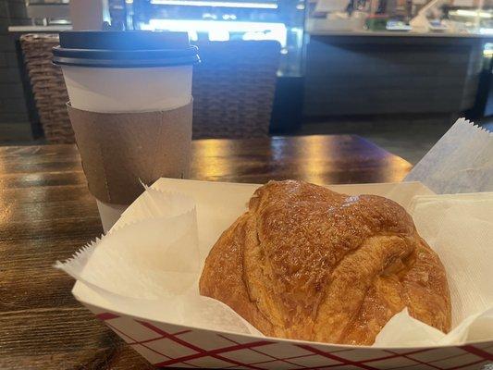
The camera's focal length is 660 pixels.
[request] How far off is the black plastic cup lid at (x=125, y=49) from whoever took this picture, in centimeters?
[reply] 39.3 cm
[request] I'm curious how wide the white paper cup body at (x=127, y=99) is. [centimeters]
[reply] 9.9 cm
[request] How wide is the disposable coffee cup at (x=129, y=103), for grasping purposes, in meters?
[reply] 0.075 m
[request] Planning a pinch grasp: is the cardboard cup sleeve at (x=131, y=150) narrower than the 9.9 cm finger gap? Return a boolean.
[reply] true
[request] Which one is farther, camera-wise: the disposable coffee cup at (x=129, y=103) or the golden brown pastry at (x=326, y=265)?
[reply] the disposable coffee cup
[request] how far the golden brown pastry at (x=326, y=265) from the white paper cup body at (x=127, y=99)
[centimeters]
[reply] 16.4 cm
